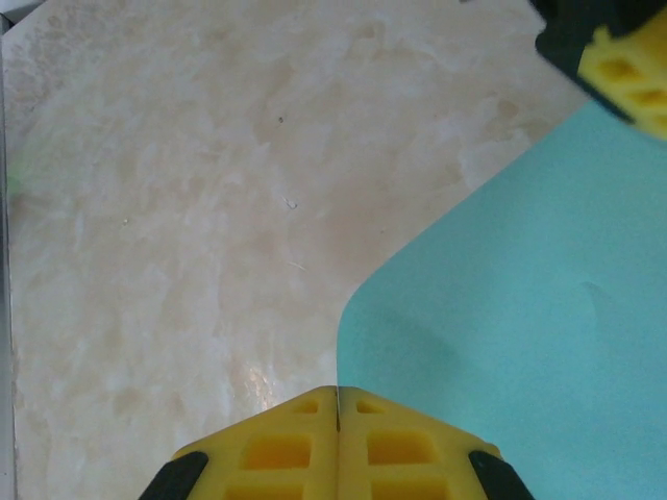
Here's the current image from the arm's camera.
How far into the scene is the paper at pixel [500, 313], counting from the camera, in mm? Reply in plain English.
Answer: The z-distance from the camera to the paper at pixel [500, 313] is 135 millimeters.
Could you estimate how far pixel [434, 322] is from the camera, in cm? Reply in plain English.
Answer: Seen from the camera, pixel [434, 322] lies at a depth of 14.4 centimeters.
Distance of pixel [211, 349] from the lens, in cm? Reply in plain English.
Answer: In this image, the depth of pixel [211, 349] is roughly 17.8 centimeters.
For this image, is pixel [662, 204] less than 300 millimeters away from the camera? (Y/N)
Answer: Y
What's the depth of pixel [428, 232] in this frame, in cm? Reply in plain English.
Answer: Pixel [428, 232] has a depth from the camera of 16.1 centimeters.
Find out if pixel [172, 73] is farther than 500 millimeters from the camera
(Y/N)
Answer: N
